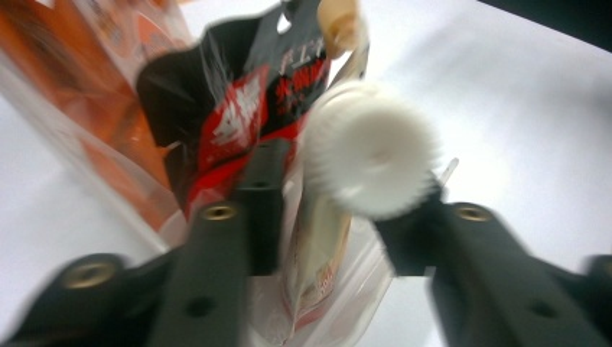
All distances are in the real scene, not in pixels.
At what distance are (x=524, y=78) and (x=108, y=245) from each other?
0.474 m

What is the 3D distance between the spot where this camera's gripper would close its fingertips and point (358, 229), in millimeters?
123

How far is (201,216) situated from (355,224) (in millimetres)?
167

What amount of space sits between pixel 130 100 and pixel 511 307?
147 millimetres

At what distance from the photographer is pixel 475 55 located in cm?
41.3

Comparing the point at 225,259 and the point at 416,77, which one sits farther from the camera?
the point at 416,77

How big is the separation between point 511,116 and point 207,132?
1.152 ft

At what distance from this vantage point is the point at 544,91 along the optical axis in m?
0.378

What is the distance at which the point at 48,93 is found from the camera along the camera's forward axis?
10.6 cm

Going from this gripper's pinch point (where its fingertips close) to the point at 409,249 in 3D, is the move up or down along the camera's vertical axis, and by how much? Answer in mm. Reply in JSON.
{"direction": "down", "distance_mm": 19}

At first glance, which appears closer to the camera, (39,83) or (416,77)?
(39,83)

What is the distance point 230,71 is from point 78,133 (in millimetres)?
67

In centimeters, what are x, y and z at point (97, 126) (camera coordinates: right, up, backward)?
(-8.3, 1.9, -12.3)

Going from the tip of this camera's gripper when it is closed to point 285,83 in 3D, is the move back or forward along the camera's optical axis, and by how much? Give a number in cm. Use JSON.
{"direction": "forward", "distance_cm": 2.4}

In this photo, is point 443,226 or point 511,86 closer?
point 443,226

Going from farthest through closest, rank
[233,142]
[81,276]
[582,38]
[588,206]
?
[582,38] → [588,206] → [233,142] → [81,276]

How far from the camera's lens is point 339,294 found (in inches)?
7.66

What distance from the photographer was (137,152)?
14.2cm

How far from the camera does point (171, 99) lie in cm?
8.2

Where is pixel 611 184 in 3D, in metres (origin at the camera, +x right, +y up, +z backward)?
(0.283, -0.010, -0.289)

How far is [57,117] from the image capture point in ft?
0.361

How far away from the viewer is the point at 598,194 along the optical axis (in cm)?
27.9

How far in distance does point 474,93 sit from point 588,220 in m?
0.168

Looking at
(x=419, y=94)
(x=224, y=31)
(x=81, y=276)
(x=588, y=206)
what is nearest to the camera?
(x=81, y=276)

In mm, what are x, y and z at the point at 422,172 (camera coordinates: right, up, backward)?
(30, 0, -80)

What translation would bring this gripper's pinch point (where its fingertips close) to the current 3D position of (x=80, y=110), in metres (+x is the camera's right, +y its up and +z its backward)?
(-0.094, 0.025, -0.004)

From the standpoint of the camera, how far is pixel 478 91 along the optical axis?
358 millimetres
